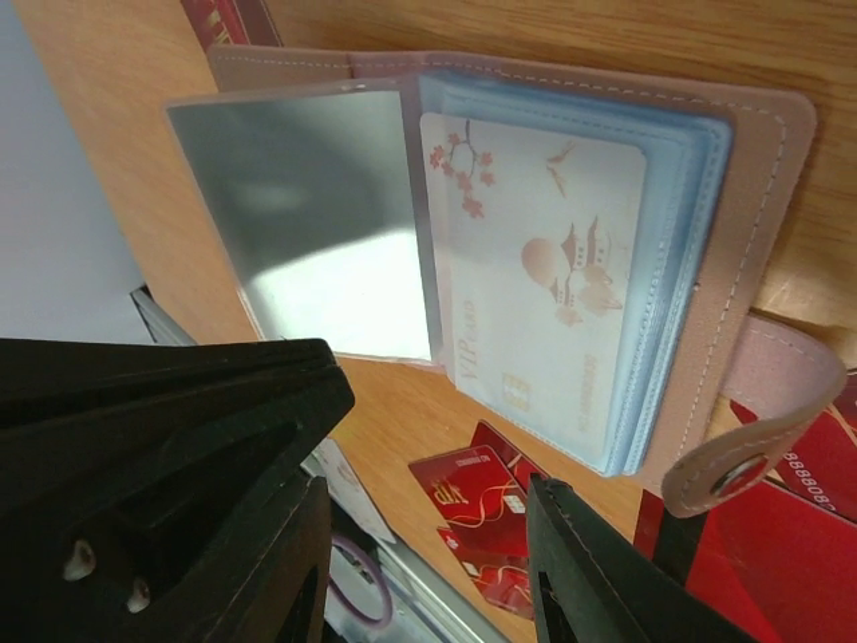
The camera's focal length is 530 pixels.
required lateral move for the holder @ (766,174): Right
